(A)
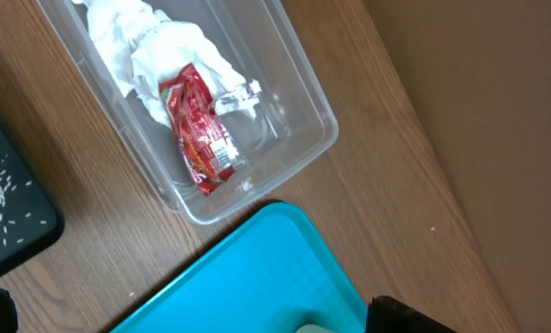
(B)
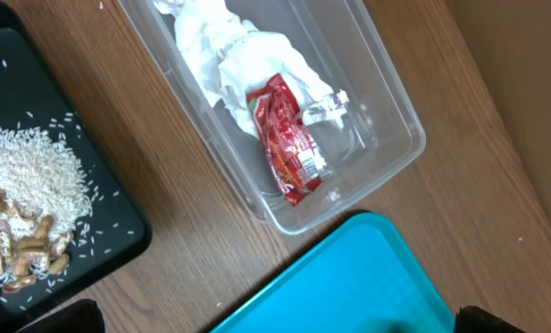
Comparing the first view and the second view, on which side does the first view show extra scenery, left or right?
right
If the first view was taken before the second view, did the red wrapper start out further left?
yes
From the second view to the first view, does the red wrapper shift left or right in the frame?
left
